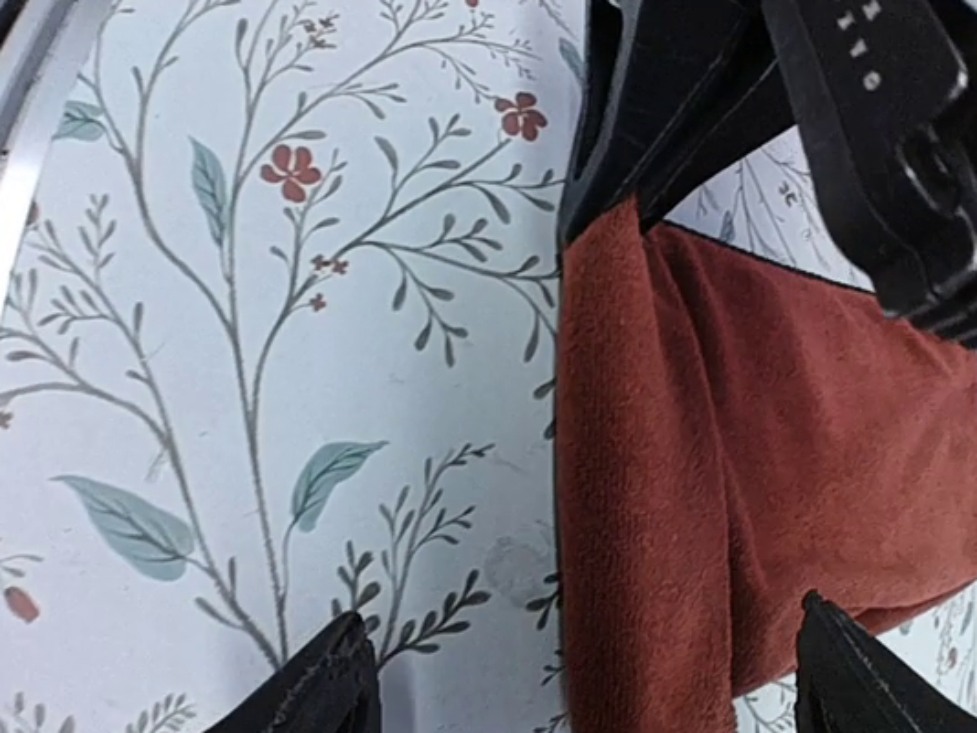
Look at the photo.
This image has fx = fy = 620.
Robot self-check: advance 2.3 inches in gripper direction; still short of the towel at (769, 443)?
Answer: yep
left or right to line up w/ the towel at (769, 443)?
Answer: right
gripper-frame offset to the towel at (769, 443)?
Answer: right by 2.4 inches, then down by 1.1 inches, then forward by 3.7 inches
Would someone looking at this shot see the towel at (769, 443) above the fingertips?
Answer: yep
